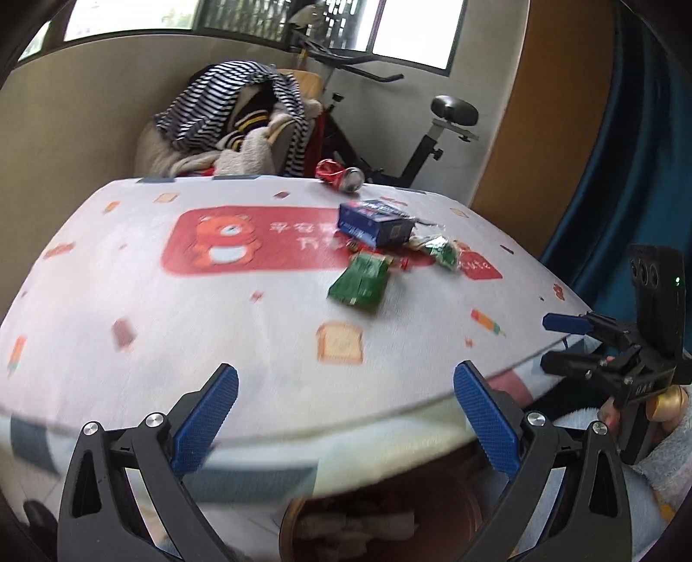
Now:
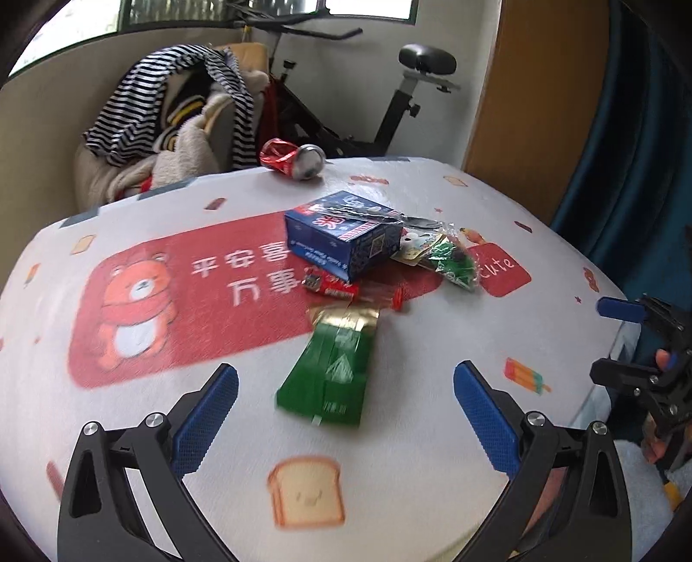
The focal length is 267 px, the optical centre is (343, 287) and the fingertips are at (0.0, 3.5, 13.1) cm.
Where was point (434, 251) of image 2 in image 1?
[431, 243]
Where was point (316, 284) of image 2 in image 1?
[355, 246]
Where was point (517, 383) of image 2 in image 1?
[479, 323]
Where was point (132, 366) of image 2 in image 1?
[225, 267]
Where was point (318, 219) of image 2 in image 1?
[361, 210]
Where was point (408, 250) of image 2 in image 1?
[414, 242]
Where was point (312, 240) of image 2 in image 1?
[355, 221]
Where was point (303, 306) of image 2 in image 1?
[345, 256]
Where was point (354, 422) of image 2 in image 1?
[373, 312]
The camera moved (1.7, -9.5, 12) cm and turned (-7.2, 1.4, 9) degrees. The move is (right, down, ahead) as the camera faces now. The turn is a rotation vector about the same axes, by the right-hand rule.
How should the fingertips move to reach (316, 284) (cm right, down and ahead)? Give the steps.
In image 1: (355, 246)
Lens distortion: small
Corrected for the turn = (355, 246) rotated by (7.2, -1.4, -9) degrees = (339, 210)
Parallax in y = 210 - 284 = -74 px
Pixels from centre = 210 - 287 = -77 px
Depth = (focal length * move down - pixels from centre * move ahead) / parallax = (267 * (-9.5) - (-77) * 12) / (-74) = (-2536.5 - (-924)) / (-74) = -1612.5 / (-74) = 21.8 cm
Right of the camera = (x - centre x) * depth / focal length = (316 - 343) * 21.8 / 267 = -2.2 cm
Down from the camera = (y - centre y) * depth / focal length = (284 - 287) * 21.8 / 267 = -0.2 cm
From the fingertips = (right, down, depth) - fingertips = (-2.2, -0.2, 21.8) - (0.0, 3.5, 13.1) = (-2.2, -3.7, 8.7) cm
Between the fingers? no
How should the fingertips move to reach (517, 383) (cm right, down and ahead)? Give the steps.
In image 1: (479, 323)
Lens distortion: too large to triangulate
Estimated depth: about 17.2 cm
Right of the camera: about 14.0 cm
Down from the camera: about 7.7 cm
From the fingertips = (right, down, depth) - fingertips = (14.0, 7.7, 17.2) - (0.0, 3.5, 13.1) = (14.0, 4.2, 4.1) cm
Between the fingers? no
